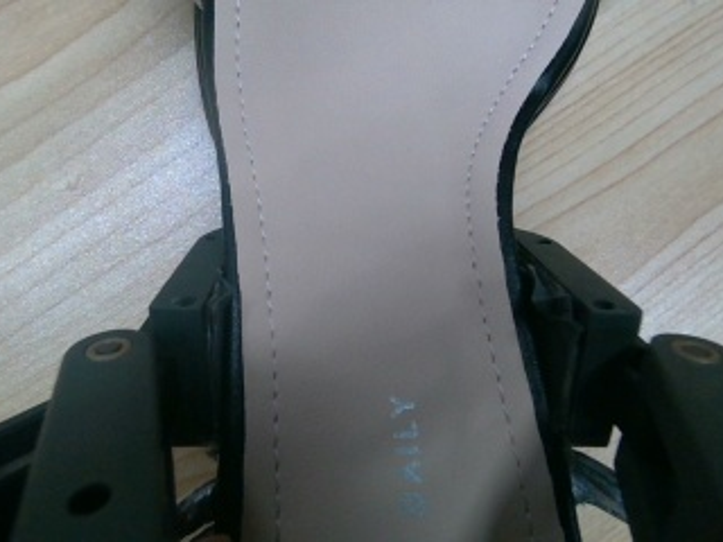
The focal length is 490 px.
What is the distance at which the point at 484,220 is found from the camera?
3.27 inches

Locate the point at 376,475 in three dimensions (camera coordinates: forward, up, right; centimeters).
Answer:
(7.1, -2.9, 0.2)

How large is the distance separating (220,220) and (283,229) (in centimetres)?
3.3

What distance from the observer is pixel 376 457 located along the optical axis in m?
0.071

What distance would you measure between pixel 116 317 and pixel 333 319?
5.6 cm

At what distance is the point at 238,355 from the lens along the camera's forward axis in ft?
0.246

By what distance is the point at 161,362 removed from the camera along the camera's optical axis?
7.4cm

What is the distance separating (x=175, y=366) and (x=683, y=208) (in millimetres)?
123

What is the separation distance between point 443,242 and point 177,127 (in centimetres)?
6.5

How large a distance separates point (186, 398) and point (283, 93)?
2.09 inches

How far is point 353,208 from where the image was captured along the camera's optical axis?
0.081 meters

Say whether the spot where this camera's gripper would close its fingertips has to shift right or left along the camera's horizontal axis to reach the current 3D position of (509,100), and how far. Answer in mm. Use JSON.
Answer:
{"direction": "right", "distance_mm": 26}

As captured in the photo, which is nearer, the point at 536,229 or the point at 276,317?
the point at 276,317

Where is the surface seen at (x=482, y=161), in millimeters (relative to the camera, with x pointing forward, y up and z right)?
(85, 19, 21)

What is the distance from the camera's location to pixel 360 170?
0.083m

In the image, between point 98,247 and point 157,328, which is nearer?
point 157,328

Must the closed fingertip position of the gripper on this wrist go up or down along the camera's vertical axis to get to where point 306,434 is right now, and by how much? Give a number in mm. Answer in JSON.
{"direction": "down", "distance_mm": 29}

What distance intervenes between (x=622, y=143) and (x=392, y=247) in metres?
0.077

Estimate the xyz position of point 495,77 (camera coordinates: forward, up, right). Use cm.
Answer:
(8.8, 3.4, 2.4)

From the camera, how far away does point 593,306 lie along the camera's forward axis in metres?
0.074

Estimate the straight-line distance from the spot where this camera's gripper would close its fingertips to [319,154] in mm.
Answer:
30

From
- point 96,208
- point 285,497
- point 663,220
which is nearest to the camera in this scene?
point 285,497

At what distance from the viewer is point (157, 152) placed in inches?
4.12

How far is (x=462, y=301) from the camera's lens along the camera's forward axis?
0.261ft

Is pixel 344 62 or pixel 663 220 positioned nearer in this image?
pixel 344 62

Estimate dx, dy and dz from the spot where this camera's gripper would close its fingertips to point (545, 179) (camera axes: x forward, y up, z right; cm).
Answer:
(1.1, 1.7, 4.3)

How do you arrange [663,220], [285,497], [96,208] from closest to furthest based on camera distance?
1. [285,497]
2. [96,208]
3. [663,220]
